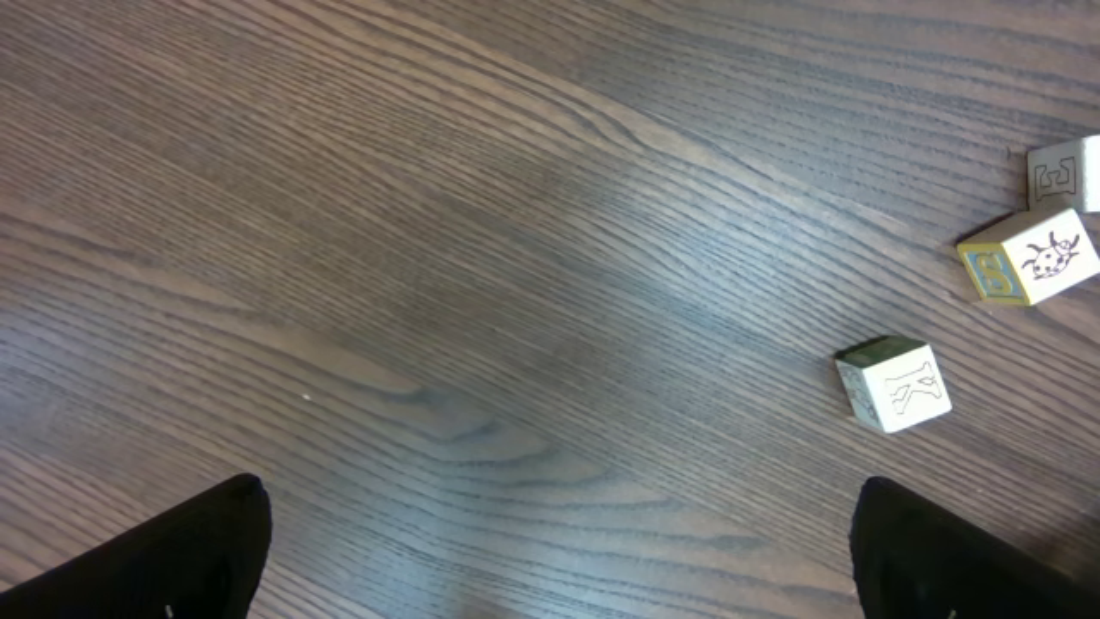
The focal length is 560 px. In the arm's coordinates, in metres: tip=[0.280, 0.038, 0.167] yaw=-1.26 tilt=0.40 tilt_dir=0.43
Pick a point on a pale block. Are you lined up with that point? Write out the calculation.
Pale block: at (1063, 164)
Spot straight below the gripper: (568, 359)
Offset right in the picture: about 0.207 m
Offset up in the picture: about 0.089 m
Picture right, in the arm's axes = (cos(yaw), sin(yaw)) = (cos(-1.26), sin(-1.26)) = (0.306, -0.952)
Picture up, in the arm's axes = (-sin(yaw), cos(yaw)) = (0.952, 0.306)
Move = offset right * picture right + offset up * picture up = 0.207 * (0.306, -0.952) + 0.089 * (0.952, 0.306) = (0.148, -0.170) m
New position = tip + move = (0.280, 0.038) + (0.148, -0.170) = (0.428, -0.132) m
Distance to move = sqrt(0.148^2 + (-0.170)^2) = 0.225 m
Lined up (within 0.02 m)? 0.225 >= 0.02, so no
